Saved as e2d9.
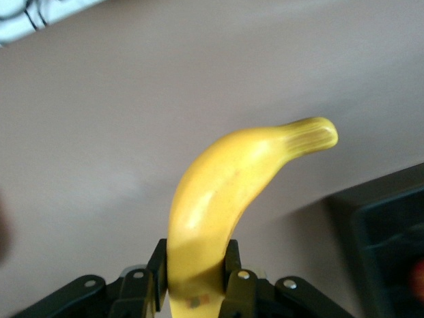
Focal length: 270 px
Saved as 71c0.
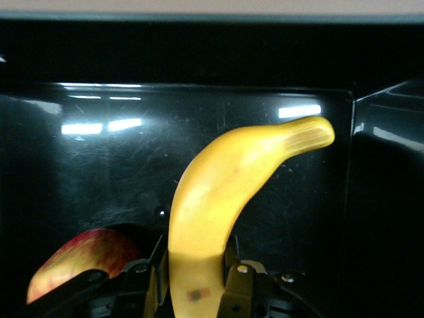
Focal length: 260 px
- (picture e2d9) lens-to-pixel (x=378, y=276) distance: 37.6cm
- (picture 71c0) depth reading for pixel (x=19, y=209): 22.5cm
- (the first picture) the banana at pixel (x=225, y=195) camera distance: 13.3cm
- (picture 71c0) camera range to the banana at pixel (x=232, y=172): 13.2cm
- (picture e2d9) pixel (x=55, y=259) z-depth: 38.0cm
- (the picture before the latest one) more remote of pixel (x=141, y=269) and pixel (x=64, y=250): pixel (x=64, y=250)
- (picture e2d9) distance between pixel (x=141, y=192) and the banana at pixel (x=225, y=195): 26.5cm
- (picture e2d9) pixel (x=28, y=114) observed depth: 37.1cm
